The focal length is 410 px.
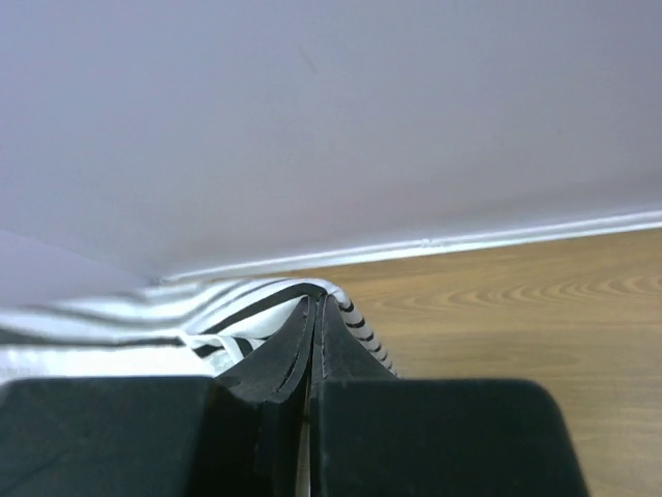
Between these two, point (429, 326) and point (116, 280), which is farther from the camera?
point (116, 280)

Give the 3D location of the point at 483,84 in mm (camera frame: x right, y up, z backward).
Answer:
(110, 122, -296)

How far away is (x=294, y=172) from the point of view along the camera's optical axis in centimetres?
44.2

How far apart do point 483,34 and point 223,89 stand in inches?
7.85

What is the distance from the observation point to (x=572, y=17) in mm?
240

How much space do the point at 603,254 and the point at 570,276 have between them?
0.041 meters

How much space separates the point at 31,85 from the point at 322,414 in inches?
17.55

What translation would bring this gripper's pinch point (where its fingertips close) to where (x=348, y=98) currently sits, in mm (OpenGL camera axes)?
(17, 141, -177)

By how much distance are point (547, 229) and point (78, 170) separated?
22.42 inches

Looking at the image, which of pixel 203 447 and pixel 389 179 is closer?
pixel 203 447

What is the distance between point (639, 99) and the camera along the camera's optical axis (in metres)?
0.292

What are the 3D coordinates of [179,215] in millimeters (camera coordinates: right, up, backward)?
(-220, 51, -584)

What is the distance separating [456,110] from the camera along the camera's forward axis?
325 mm

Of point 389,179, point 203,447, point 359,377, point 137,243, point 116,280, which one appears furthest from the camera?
point 116,280

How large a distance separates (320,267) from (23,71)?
1.402 feet

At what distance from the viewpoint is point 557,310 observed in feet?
1.465

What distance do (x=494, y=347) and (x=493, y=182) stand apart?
0.188m

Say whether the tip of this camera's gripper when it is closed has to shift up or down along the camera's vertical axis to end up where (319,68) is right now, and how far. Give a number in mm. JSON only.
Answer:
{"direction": "up", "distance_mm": 154}

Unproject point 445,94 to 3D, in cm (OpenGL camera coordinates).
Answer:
(8.6, 11.9, -31.1)

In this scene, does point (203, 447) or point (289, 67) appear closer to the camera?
point (203, 447)

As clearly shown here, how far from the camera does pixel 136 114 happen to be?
377 millimetres

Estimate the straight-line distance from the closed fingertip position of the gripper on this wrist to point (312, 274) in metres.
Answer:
0.500

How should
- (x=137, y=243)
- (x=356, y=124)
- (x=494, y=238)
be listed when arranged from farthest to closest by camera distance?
(x=137, y=243), (x=494, y=238), (x=356, y=124)

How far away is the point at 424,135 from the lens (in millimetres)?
359

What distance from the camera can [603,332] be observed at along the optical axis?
16.38 inches

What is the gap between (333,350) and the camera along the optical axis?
0.092 meters

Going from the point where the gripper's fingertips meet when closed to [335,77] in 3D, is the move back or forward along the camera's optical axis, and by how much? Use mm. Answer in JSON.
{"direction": "forward", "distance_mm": 157}
